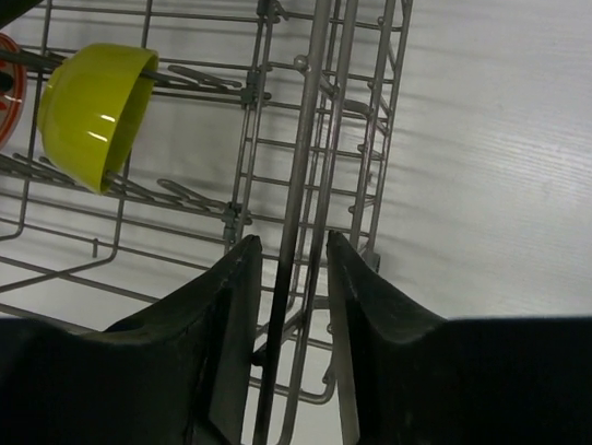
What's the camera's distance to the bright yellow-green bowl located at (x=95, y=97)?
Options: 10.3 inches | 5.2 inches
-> 10.3 inches
